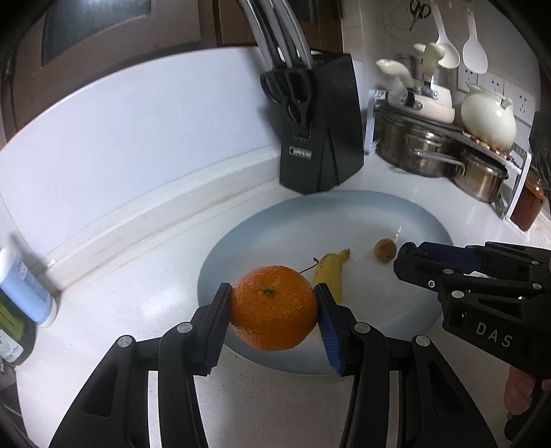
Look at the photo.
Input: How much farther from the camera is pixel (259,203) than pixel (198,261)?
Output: 8.4 cm
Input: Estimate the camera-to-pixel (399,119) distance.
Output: 35.1 cm
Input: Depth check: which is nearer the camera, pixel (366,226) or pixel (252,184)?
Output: pixel (366,226)
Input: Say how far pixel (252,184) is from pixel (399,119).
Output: 35.1 cm
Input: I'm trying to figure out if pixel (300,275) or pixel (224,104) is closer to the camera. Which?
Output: pixel (300,275)
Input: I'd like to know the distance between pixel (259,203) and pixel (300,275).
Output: 23.3 cm
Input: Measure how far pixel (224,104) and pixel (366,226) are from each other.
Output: 26.7 cm
